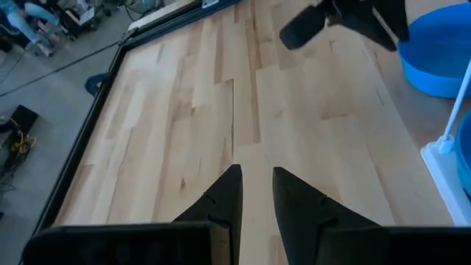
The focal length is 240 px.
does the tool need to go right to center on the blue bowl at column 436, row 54 Yes
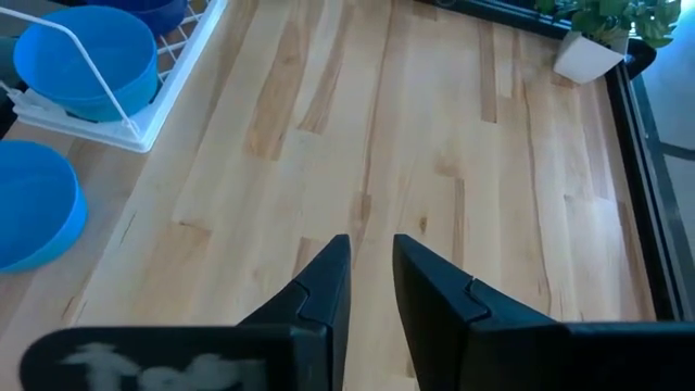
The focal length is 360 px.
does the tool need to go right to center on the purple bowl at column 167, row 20 No
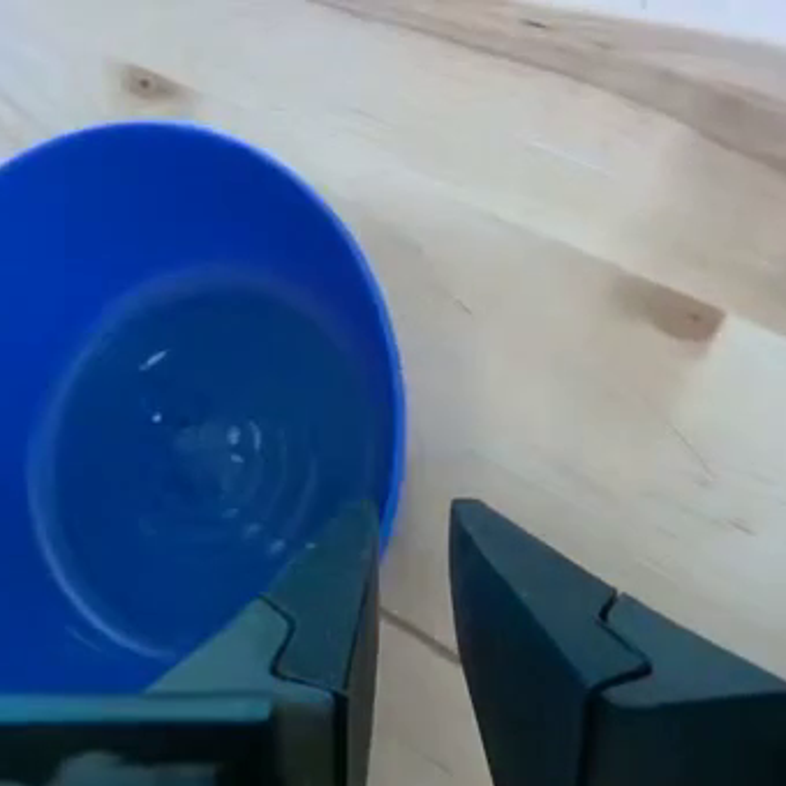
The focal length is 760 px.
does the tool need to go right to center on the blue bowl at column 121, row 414 No
